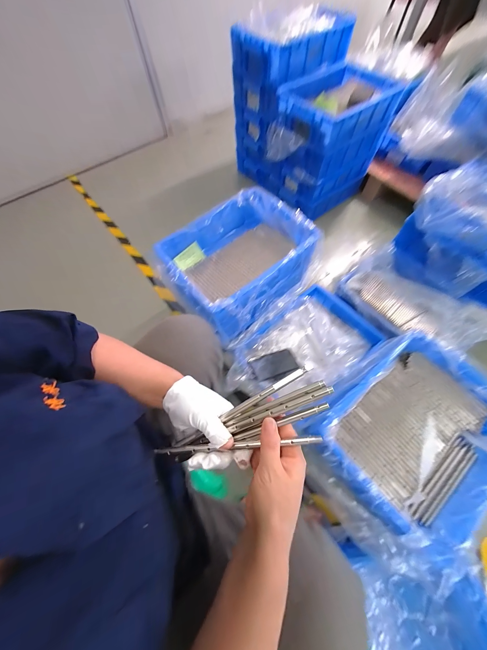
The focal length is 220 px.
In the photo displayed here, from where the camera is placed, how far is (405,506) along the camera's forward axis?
1.537 ft

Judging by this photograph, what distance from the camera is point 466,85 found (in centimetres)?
85.1

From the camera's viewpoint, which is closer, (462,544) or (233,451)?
(233,451)

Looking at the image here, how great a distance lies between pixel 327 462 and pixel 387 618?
0.41m

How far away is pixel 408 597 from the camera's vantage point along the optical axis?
1.677 ft

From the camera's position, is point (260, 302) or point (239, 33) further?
point (239, 33)

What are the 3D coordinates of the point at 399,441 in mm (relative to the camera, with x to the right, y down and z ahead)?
(376, 279, 523)

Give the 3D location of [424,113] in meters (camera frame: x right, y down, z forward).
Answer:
(0.855, -0.998, 1.028)

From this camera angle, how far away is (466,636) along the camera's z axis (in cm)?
46.6

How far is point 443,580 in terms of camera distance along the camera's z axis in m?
0.40

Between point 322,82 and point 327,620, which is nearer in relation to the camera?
point 327,620

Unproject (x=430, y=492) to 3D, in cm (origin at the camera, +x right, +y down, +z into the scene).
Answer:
(40.9, 36.8, 47.8)

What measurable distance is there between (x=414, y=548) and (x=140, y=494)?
20.78 inches

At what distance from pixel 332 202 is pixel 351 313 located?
694mm

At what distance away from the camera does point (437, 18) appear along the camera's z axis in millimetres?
1362

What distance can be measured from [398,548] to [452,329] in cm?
54.3

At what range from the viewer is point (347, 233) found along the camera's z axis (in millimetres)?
1108

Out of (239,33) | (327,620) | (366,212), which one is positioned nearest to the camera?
(327,620)

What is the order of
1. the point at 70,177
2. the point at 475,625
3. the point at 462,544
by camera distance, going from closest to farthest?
the point at 462,544
the point at 475,625
the point at 70,177

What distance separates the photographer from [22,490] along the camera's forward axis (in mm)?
133

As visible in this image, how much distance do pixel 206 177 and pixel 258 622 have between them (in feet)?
5.38

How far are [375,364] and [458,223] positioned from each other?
0.51m

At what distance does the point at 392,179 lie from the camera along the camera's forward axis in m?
1.10
